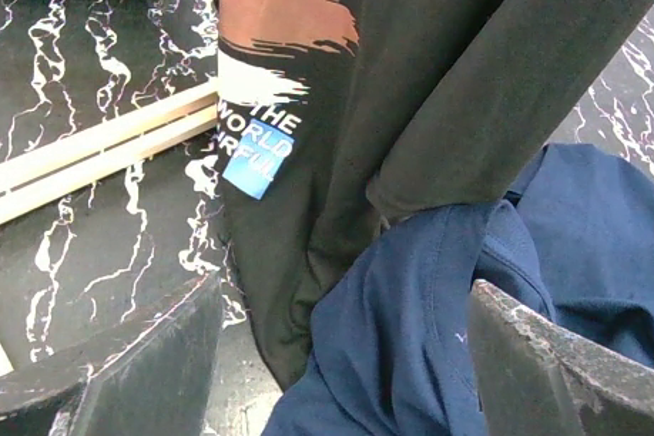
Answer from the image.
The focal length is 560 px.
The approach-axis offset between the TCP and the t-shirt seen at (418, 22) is 14.9 cm.
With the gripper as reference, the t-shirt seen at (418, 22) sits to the right.
